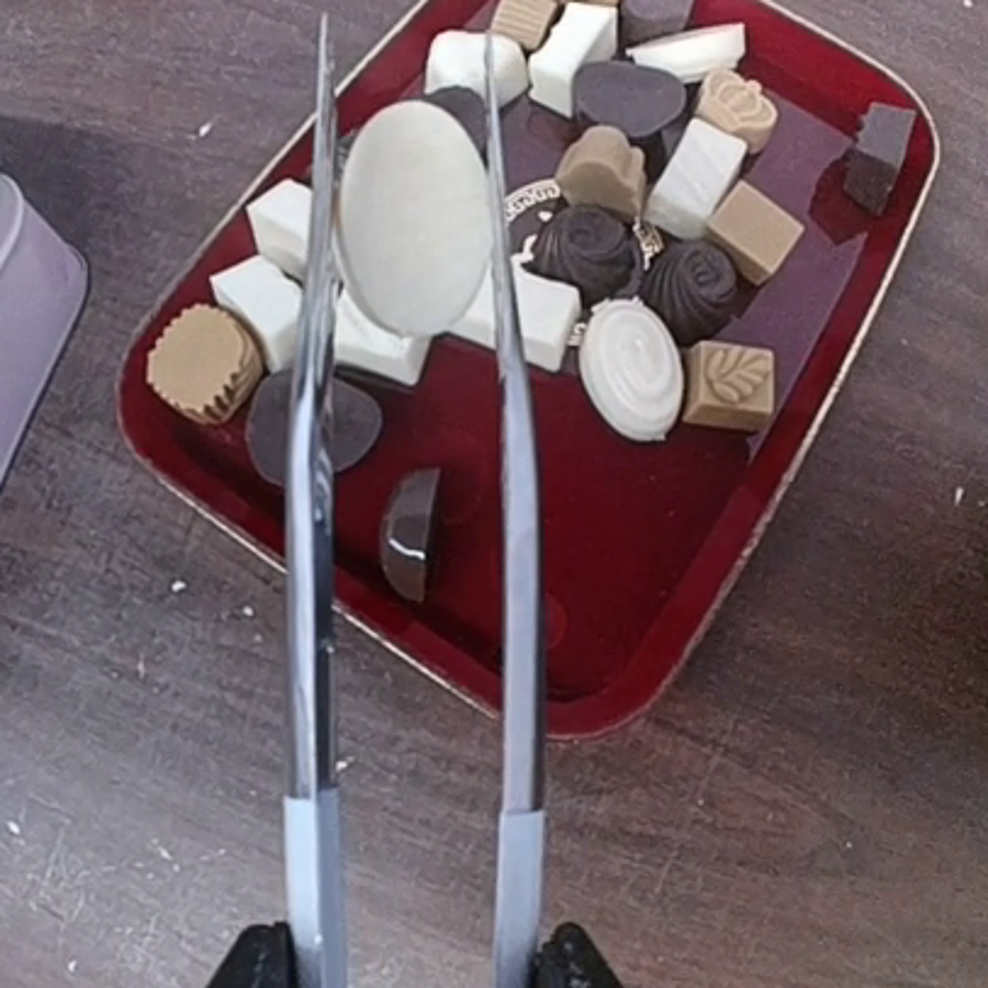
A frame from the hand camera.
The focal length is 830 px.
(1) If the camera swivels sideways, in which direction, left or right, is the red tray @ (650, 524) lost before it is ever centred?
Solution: left
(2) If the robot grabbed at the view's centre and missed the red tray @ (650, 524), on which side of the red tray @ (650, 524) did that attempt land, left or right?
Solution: left
